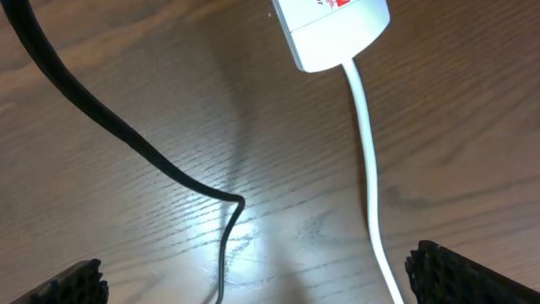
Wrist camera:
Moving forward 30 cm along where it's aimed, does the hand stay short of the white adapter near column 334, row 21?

no

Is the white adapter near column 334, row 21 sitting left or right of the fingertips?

right

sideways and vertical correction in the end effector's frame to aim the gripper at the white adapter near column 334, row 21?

right by 5.4 cm, up by 7.2 cm

